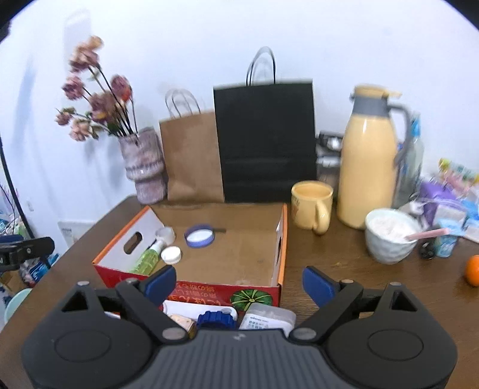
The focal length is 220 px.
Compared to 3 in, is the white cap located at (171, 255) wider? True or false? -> False
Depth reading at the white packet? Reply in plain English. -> 10 in, roughly.
